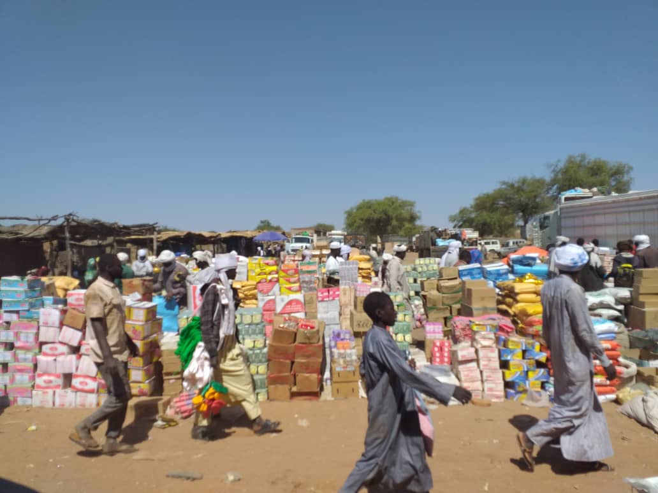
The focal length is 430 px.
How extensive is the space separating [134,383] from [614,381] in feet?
18.8

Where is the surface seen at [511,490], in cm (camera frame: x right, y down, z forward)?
(137, 184, 325)

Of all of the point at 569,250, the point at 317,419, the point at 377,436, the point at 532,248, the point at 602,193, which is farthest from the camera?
the point at 602,193

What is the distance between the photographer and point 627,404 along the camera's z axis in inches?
187

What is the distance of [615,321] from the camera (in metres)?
7.17

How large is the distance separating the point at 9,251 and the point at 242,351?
41.1 ft

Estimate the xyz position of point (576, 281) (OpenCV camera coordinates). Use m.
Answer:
(2.03, 0.29, 3.54)

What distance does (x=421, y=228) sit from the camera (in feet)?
192

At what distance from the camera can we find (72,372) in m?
5.14

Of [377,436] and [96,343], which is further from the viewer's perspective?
[96,343]

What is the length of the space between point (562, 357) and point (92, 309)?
3932mm

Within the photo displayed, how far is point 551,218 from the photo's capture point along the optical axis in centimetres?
1892

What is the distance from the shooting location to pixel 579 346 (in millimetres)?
3338

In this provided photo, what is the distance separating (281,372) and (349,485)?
2915 millimetres

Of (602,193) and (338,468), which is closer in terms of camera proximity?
(338,468)

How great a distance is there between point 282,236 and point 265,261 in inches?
682

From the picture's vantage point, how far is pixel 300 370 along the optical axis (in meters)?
5.37

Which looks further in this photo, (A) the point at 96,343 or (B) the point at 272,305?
(B) the point at 272,305

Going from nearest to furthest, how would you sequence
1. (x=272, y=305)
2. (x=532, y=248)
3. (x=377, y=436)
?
(x=377, y=436)
(x=272, y=305)
(x=532, y=248)

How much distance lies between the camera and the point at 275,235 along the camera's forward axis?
2775 cm

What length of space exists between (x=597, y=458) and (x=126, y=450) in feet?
13.1

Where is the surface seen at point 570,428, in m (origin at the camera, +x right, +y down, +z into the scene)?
(1.87, 1.41, 3.35)

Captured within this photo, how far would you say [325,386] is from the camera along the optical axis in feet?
18.9
